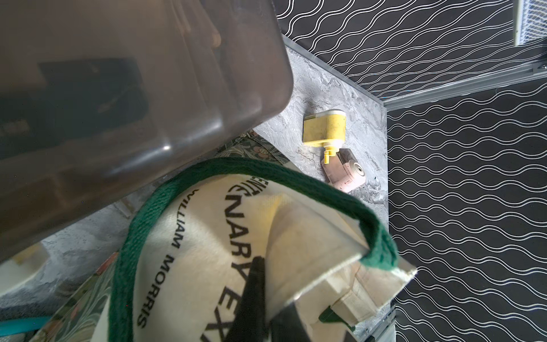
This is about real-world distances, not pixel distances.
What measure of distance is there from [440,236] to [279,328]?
2.760 ft

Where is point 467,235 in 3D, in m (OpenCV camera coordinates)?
(0.615, 0.207, 0.596)

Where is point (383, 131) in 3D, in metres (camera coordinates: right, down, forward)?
(0.448, -0.122, 0.755)

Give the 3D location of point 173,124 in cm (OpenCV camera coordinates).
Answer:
(-3.5, -1.4, 7.0)

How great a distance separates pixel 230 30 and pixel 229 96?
29 millimetres

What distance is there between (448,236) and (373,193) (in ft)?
0.87

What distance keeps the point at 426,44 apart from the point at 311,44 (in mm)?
276

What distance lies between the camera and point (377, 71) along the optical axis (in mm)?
570

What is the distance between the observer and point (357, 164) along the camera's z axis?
0.41 meters

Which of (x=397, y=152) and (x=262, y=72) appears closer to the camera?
(x=262, y=72)

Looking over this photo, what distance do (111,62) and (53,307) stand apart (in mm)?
257

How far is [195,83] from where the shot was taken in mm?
74

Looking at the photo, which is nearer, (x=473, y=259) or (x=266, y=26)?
(x=266, y=26)

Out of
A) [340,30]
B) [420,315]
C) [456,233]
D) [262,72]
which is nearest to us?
[262,72]

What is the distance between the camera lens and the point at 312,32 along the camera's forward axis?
42.6 centimetres

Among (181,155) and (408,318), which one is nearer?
(181,155)

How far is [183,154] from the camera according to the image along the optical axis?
7.4 cm

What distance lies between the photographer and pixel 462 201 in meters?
0.61

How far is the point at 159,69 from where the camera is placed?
6.8 cm

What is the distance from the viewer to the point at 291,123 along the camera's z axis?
40.5cm

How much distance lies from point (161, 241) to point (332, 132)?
342 millimetres

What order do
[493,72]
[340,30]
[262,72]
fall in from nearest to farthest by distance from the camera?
[262,72]
[340,30]
[493,72]

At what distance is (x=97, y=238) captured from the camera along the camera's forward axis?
20.6 centimetres
